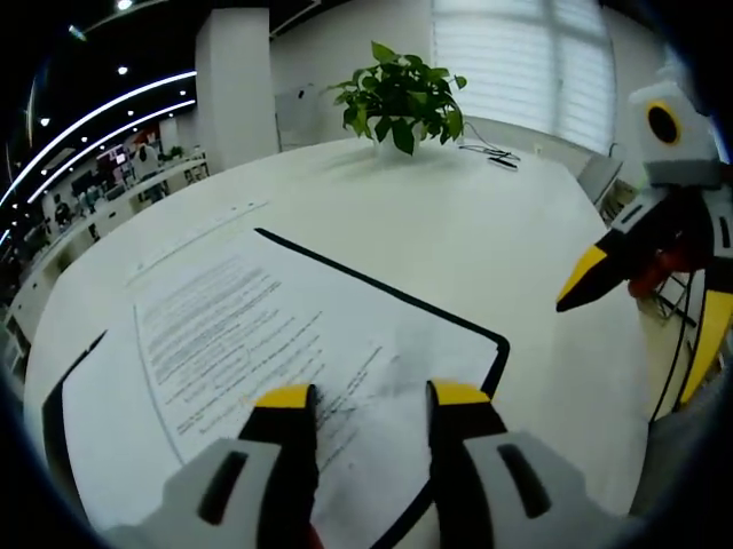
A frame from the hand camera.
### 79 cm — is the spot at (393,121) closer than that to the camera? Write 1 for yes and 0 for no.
1

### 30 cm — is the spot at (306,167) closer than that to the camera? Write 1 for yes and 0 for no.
0

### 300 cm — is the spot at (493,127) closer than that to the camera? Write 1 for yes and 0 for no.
1

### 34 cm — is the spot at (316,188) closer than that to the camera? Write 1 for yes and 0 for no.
0

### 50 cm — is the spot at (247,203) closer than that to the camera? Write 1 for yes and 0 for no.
1

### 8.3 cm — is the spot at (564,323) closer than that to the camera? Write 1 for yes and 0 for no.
0

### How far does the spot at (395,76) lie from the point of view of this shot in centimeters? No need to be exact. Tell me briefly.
Estimated at 49 cm.

